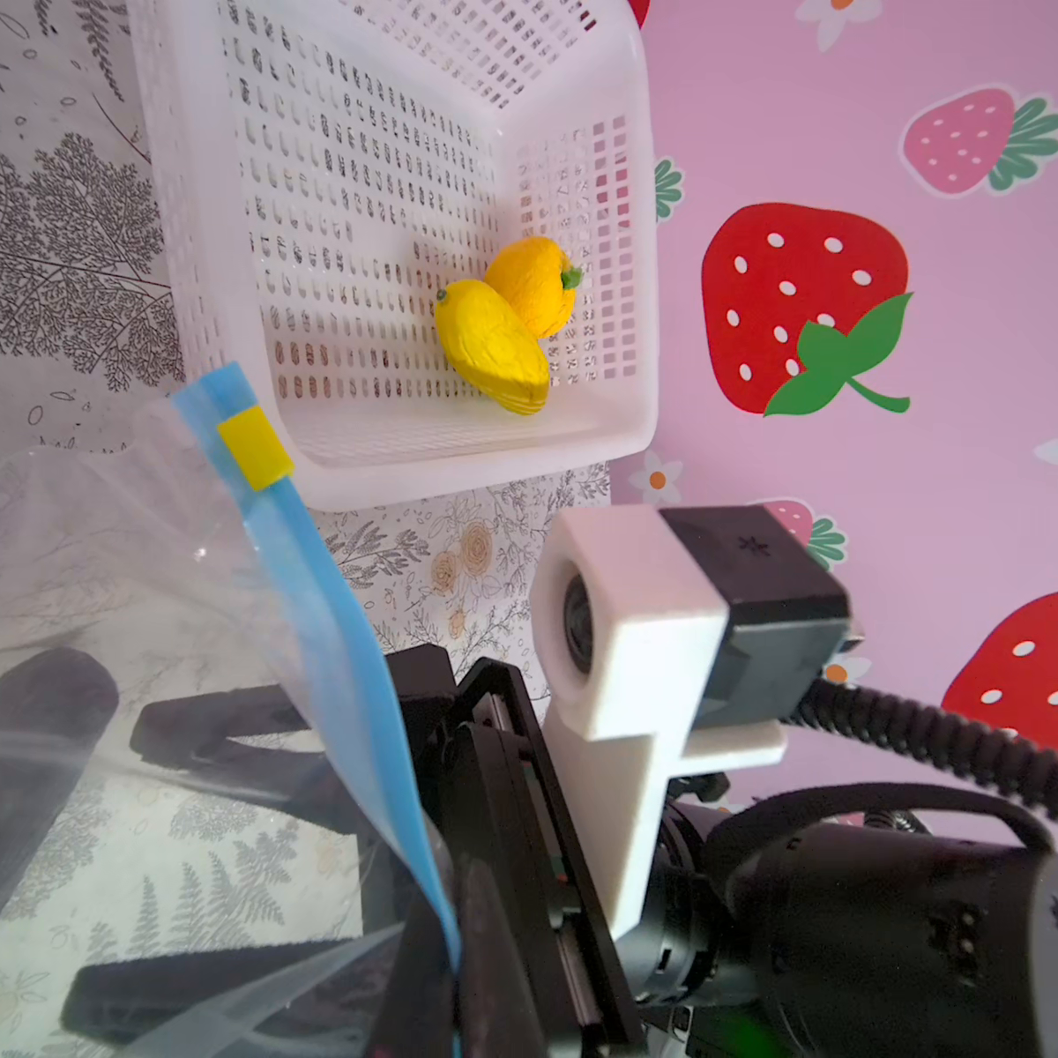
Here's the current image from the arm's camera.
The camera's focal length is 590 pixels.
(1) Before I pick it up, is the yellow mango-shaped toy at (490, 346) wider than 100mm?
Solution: No
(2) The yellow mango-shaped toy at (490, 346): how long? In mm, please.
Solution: ~105mm
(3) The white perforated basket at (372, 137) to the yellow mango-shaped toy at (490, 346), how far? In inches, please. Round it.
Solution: ~5in
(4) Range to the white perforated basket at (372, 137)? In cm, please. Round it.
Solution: ~35cm
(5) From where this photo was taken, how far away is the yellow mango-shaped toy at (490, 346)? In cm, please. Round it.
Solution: ~37cm
